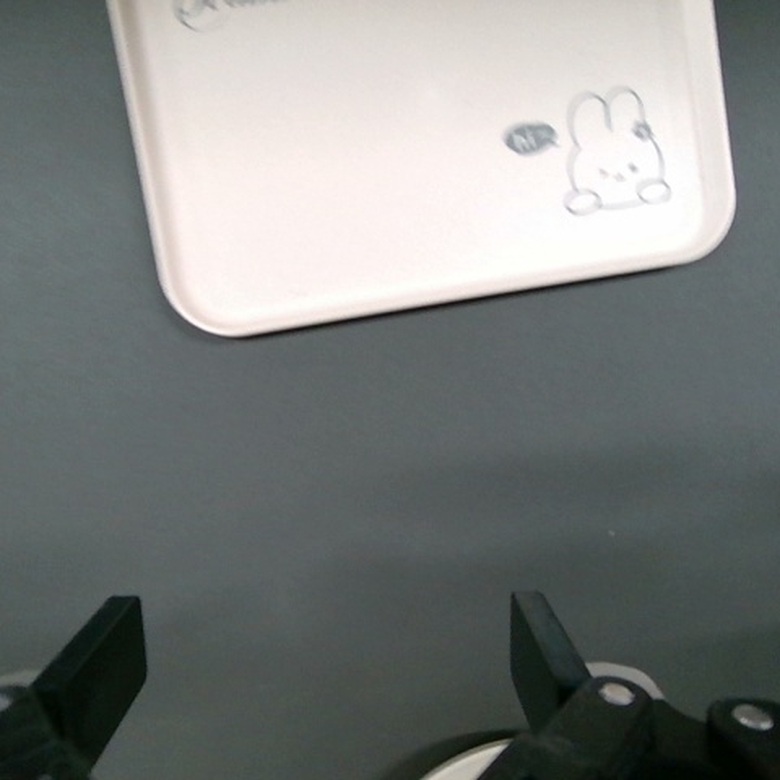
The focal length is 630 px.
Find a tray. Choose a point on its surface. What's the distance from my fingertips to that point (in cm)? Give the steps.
Where the fingertips would meet: at (329, 635), depth ~ 16.4 cm
Tray: at (351, 158), depth ~ 33.2 cm
Forward = object depth - fingertip depth = 33.2 - 16.4 = 16.8 cm
Right of the fingertips ~ 0.1 cm
Down from the fingertips ~ -18.8 cm
Straight-line distance = sqrt(forward**2 + right**2 + down**2) = sqrt(16.8**2 + 0.1**2 + (-18.8)**2) = 25.2 cm
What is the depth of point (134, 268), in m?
0.329
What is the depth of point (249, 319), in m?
0.333
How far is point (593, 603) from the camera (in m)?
0.361
